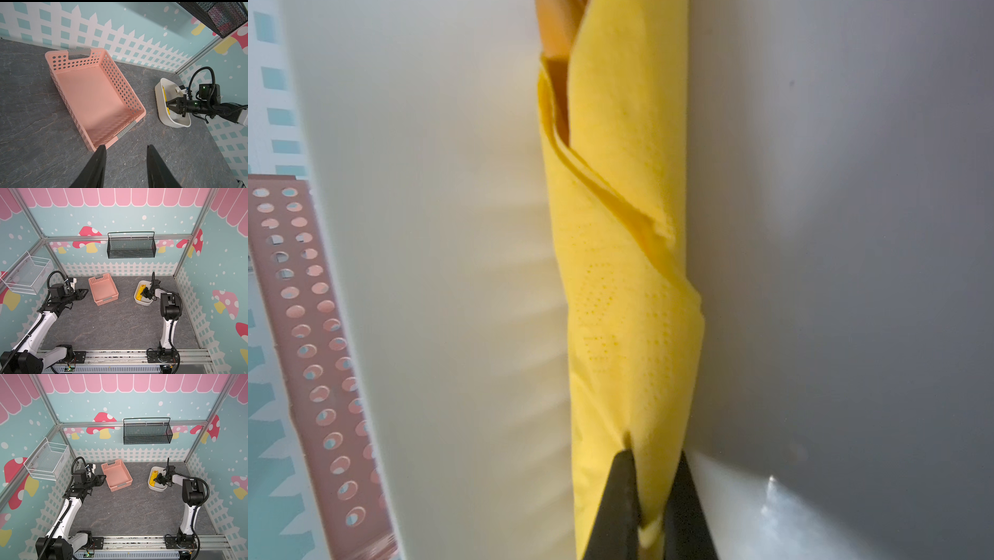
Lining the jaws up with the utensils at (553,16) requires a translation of 0.019 m left and 0.098 m up.
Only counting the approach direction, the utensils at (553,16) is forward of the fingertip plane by 0.025 m.
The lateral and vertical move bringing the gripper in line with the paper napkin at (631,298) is 0.004 m left and 0.048 m up.
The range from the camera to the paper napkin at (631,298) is 0.077 m.
